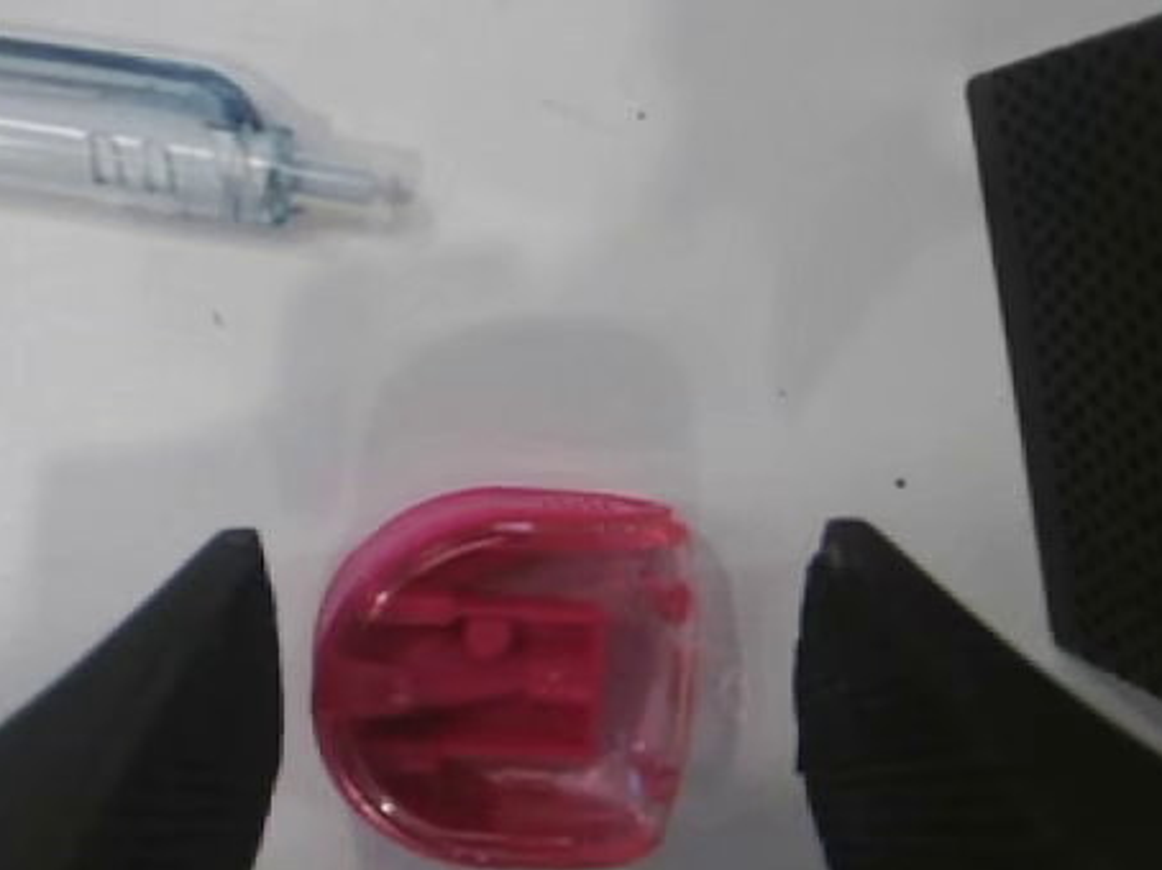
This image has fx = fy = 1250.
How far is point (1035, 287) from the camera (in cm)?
14.5
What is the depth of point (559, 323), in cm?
14.4
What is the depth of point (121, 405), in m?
0.136
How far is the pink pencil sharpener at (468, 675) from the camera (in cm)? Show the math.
Actual span ≈ 4.3 cm
Endpoints: (312, 668), (700, 687)
Span in pixels = √((700 − 312)² + (687 − 668)²) = 388 px
Distance from the camera = focal length × actual span / span in pixels = 1250 × 4.3 / 388 = 13.9 cm
